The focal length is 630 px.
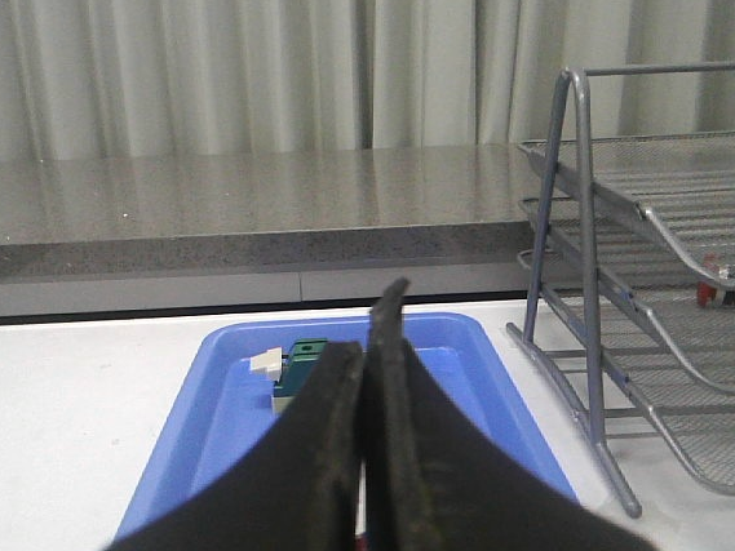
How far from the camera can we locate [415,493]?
70mm

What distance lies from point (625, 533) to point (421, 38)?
1222mm

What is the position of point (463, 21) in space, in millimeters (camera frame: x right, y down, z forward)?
(179, -477, 1165)

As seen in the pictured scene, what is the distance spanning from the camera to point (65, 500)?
44.3cm

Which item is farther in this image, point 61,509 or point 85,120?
point 85,120

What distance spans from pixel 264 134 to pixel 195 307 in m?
0.589

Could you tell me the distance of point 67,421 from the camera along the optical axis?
53.5cm

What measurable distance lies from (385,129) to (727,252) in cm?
91.3

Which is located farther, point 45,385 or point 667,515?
point 45,385

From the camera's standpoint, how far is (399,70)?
121.2 cm

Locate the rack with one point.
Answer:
(673, 278)

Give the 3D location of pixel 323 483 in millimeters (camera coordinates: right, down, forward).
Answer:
(-5, 23, 74)

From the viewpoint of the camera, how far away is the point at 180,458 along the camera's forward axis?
17.45 inches

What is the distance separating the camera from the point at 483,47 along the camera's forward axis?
3.941ft

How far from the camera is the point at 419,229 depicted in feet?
2.316

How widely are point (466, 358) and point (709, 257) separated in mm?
252

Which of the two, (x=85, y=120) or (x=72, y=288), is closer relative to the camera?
(x=72, y=288)

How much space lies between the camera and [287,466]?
0.077 m
